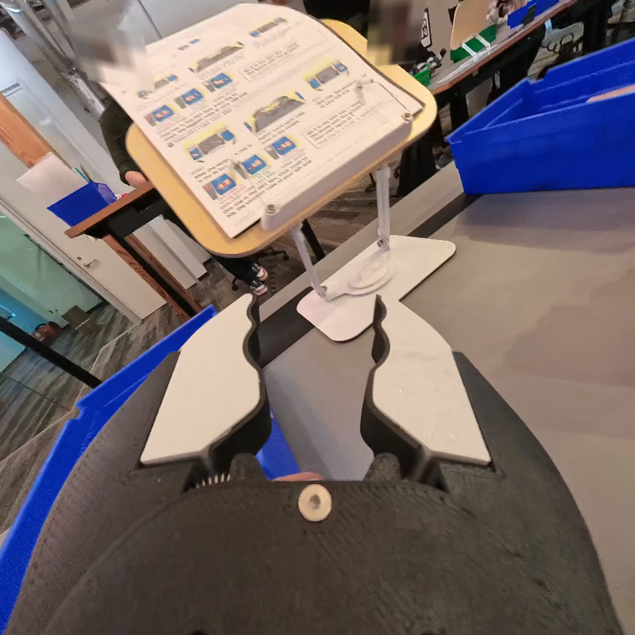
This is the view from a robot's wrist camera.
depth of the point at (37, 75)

Around 247.2 cm

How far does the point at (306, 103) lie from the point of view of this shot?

Around 32.9 cm

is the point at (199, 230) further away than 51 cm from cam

No

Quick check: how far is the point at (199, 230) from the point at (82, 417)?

Around 27.4 cm

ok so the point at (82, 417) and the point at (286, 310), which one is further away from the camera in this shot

The point at (286, 310)

